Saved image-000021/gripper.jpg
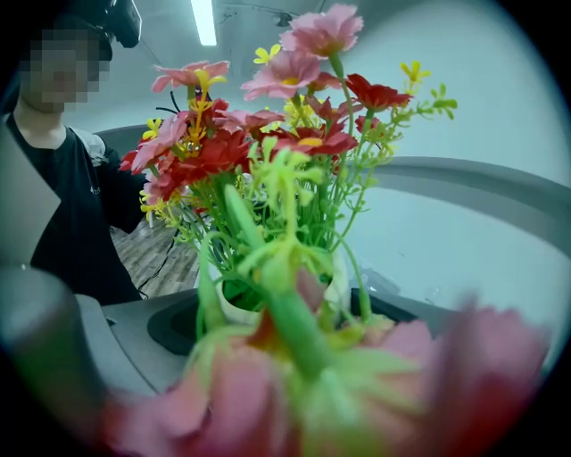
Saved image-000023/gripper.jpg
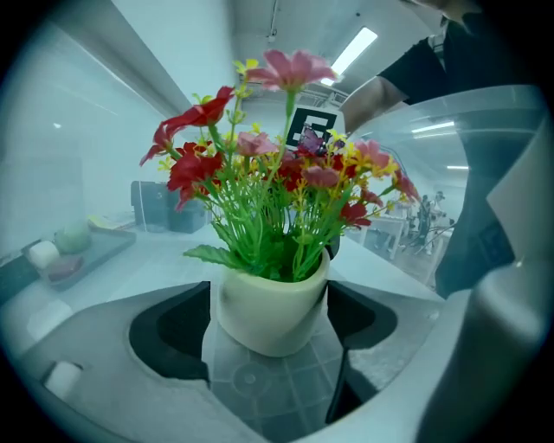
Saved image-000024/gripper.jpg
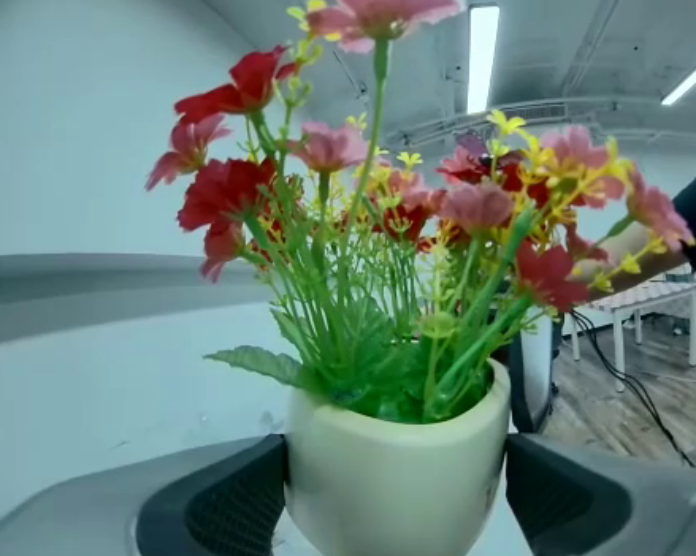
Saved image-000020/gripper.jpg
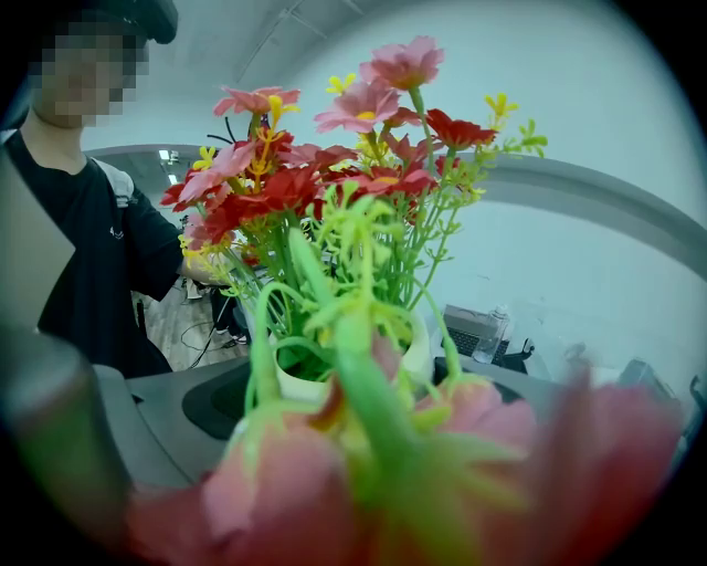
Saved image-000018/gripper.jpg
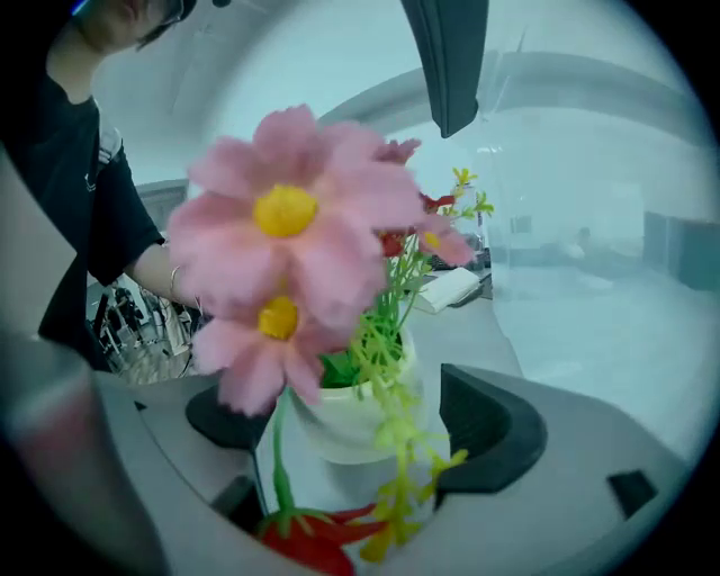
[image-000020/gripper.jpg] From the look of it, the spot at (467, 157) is 510 mm from the camera.
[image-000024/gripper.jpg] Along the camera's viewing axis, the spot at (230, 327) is 1026 mm out.
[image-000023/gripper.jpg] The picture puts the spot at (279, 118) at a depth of 2640 mm.
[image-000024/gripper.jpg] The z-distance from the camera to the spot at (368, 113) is 2296 mm.
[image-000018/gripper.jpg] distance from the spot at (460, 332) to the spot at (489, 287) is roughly 164 mm
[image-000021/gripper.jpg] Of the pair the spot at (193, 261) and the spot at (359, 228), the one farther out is the spot at (193, 261).
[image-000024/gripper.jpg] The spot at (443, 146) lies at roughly 3220 mm from the camera.
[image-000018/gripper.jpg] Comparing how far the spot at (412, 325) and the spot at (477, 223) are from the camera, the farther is the spot at (477, 223).
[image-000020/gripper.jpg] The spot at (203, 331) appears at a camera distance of 1562 mm.
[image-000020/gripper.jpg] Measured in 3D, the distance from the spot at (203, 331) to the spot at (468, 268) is 2561 mm.
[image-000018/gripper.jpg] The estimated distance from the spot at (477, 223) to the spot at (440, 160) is 458 mm.
